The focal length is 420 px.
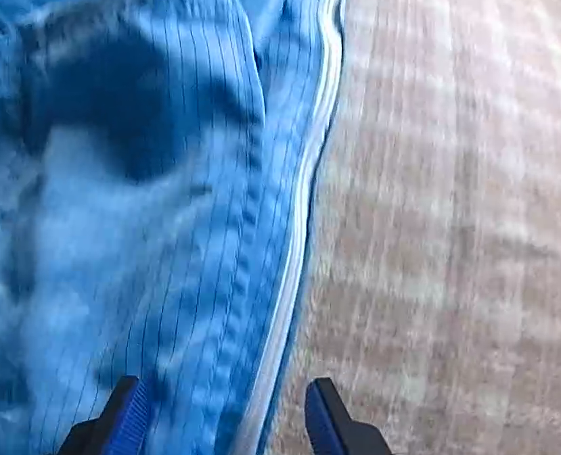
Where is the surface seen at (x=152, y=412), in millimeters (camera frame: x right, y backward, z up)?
(-35, -105, -52)

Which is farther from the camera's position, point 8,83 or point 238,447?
point 8,83

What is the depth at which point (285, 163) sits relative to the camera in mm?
148

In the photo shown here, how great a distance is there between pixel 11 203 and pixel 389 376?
0.562ft

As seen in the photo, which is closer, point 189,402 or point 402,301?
point 189,402

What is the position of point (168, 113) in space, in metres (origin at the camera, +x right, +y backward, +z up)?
(-0.040, -0.149, 0.043)

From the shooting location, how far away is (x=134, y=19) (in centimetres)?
14.8

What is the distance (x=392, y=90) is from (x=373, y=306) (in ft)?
0.355

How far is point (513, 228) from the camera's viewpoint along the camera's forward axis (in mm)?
167

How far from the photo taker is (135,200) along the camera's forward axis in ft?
0.483

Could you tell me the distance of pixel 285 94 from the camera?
0.166 metres

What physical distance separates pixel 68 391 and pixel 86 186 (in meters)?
0.079

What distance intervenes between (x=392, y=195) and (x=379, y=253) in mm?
27

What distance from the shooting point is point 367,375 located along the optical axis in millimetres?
142

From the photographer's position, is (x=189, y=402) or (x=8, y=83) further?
(x=8, y=83)

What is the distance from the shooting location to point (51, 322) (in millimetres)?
124

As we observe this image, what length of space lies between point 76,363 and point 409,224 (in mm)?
136

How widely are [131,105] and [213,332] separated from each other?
96 millimetres

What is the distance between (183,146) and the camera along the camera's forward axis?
0.149 metres

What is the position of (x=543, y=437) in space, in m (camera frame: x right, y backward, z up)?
(0.112, -0.130, -0.079)

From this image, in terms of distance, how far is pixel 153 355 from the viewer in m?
0.114
